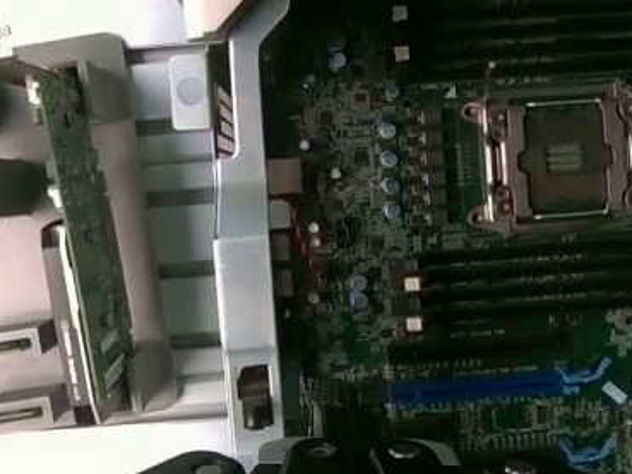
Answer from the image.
Quick one: depth of the point at (x=184, y=334)? Round it.
=> 37 cm, roughly.
How far away does the point at (x=125, y=375) sit from the point where this was shot? Round it.
=> Approximately 34 cm.
How far do you reckon the point at (x=398, y=170) is from the point at (x=631, y=59)? Round it.
=> It comes to 14 cm.
What distance is the point at (x=485, y=31) from the camera at? Round it.
=> Depth: 34 cm.
